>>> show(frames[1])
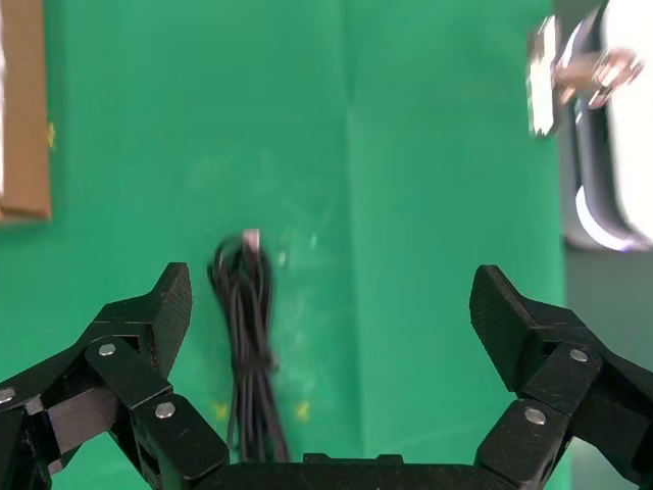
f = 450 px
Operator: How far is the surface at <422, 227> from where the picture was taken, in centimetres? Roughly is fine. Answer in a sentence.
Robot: The surface at <422, 227> sits 34 centimeters from the camera.
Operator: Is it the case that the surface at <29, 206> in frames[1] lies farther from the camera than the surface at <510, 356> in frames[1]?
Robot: yes
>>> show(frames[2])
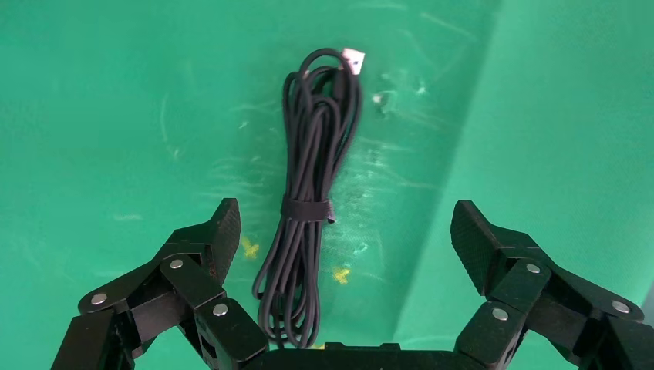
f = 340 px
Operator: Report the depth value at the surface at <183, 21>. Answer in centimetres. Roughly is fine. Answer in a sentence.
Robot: In this image, the depth of the surface at <183, 21> is roughly 20 centimeters.
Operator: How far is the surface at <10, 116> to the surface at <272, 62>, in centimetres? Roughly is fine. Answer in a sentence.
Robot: The Euclidean distance from the surface at <10, 116> to the surface at <272, 62> measures 17 centimeters.
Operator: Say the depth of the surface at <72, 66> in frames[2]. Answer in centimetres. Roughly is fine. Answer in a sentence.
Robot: The estimated depth of the surface at <72, 66> in frames[2] from the camera is 21 centimeters.
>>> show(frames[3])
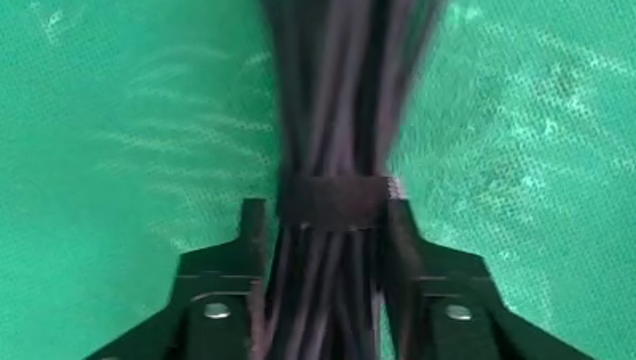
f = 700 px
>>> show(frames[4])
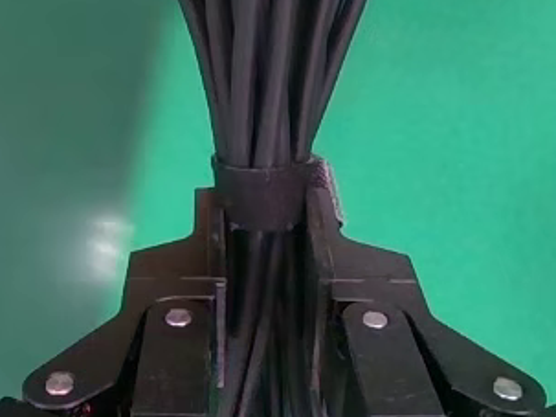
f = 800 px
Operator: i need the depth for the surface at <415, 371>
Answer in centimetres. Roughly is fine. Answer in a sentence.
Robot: The z-distance from the camera to the surface at <415, 371> is 11 centimeters.
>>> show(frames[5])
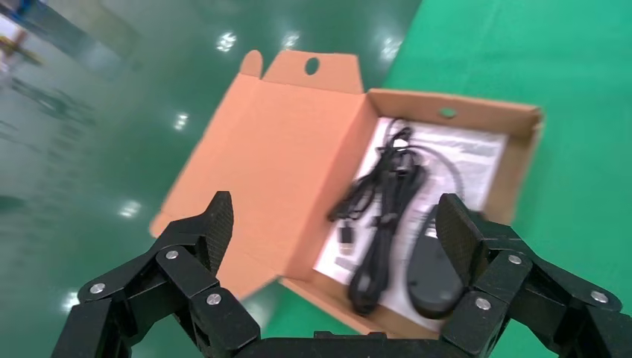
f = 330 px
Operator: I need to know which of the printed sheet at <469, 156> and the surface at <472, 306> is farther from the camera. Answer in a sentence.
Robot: Comparing the surface at <472, 306> and the printed sheet at <469, 156>, the more distant object is the printed sheet at <469, 156>.
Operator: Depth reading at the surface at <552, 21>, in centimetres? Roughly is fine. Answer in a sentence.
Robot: Measured from the camera, the surface at <552, 21> is 33 centimeters away.
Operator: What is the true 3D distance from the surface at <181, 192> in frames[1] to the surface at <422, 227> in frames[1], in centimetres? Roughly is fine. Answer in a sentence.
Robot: Measured point to point, the surface at <181, 192> in frames[1] and the surface at <422, 227> in frames[1] are 19 centimeters apart.
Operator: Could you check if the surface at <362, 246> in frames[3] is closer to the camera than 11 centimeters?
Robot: no
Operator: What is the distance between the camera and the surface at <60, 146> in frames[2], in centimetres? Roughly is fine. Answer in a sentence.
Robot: Along the camera's viewing axis, the surface at <60, 146> in frames[2] is 22 centimeters out.
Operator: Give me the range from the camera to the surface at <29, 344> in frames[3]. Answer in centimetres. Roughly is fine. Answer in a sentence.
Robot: The estimated depth of the surface at <29, 344> in frames[3] from the camera is 18 centimeters.
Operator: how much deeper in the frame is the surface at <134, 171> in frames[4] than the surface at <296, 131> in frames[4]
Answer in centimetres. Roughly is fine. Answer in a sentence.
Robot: Taking the surface at <296, 131> in frames[4] as the reference, the surface at <134, 171> in frames[4] is farther away by 25 centimeters.
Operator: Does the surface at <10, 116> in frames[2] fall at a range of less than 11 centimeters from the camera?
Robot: no
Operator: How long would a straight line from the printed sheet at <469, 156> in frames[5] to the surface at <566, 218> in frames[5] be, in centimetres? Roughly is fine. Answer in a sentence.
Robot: The distance separating the printed sheet at <469, 156> in frames[5] and the surface at <566, 218> in frames[5] is roughly 10 centimeters.
